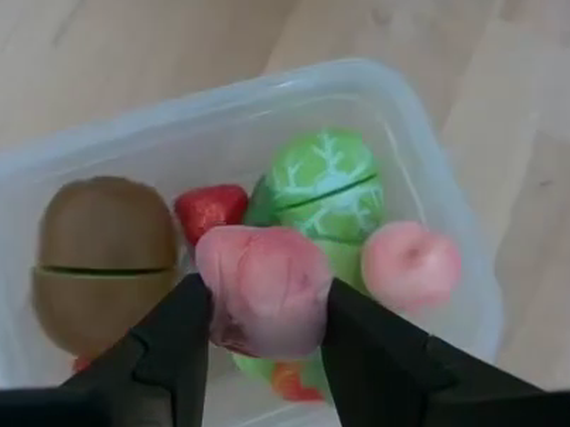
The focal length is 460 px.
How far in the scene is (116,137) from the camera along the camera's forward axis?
0.204 meters

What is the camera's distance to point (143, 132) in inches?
8.12

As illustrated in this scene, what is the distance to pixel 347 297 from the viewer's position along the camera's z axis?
9.5 cm

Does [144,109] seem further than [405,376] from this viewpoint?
Yes

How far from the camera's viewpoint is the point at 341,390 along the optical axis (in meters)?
0.091

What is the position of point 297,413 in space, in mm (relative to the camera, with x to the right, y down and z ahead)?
(5, 85, 195)

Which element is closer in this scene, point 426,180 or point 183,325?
point 183,325

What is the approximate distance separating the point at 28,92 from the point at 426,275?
190 mm

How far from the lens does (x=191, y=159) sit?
0.207 metres

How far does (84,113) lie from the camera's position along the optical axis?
0.206m

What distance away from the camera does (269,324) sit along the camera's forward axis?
0.094 m

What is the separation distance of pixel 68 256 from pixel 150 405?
0.114m

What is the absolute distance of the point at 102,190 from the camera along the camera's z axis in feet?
0.506

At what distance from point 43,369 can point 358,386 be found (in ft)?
0.498

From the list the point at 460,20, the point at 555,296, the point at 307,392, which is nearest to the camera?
the point at 307,392

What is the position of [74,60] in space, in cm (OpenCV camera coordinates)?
(-10.2, -7.4, 21.1)

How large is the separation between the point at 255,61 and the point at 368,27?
0.211ft

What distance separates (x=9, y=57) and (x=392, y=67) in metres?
0.190

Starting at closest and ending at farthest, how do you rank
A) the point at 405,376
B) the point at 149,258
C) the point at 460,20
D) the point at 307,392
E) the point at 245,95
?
the point at 405,376, the point at 307,392, the point at 149,258, the point at 245,95, the point at 460,20

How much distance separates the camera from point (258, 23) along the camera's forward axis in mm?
235

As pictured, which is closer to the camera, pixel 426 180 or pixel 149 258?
pixel 149 258

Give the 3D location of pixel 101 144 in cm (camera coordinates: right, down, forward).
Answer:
(-8.4, -3.2, 20.2)

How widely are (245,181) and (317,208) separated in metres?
0.055
